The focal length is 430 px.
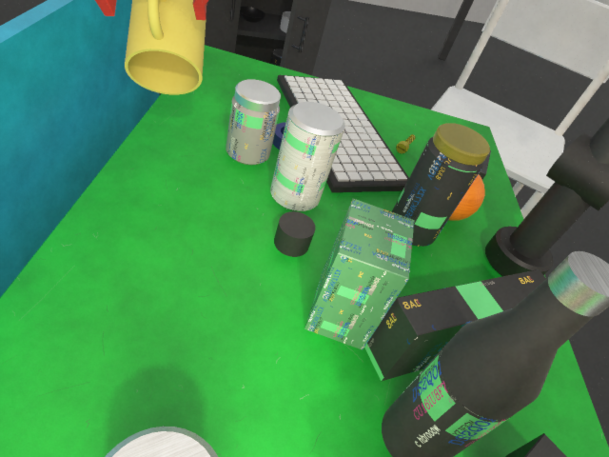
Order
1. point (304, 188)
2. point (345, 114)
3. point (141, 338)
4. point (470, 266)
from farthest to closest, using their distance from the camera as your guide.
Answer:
1. point (345, 114)
2. point (470, 266)
3. point (304, 188)
4. point (141, 338)

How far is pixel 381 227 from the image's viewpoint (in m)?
0.384

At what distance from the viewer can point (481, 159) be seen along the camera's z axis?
46.2 centimetres

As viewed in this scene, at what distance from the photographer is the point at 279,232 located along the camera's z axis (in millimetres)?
482

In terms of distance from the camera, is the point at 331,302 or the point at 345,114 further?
the point at 345,114

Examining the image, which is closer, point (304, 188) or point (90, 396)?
point (90, 396)

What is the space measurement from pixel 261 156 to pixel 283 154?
8.5 centimetres

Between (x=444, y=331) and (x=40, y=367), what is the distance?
1.094 feet

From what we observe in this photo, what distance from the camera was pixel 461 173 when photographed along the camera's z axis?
467 mm

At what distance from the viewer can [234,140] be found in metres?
0.565

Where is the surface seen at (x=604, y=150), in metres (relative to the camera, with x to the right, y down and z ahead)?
(0.304, -0.078, 0.437)

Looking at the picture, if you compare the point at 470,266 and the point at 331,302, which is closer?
the point at 331,302

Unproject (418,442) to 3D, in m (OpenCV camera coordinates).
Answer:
(0.087, 0.163, 0.330)

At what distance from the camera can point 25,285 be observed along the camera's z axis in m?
0.393

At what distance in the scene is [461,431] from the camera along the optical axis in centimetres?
29.8

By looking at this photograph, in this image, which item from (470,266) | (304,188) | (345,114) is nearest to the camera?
(304,188)

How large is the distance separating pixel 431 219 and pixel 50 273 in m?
0.408

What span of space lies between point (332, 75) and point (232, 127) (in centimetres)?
208.6

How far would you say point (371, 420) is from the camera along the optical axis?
1.249 ft

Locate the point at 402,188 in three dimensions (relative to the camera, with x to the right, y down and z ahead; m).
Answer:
(0.141, -0.059, 0.625)

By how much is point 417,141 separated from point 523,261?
299mm

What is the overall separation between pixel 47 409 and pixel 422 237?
16.52 inches

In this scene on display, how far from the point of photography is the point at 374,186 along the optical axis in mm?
605
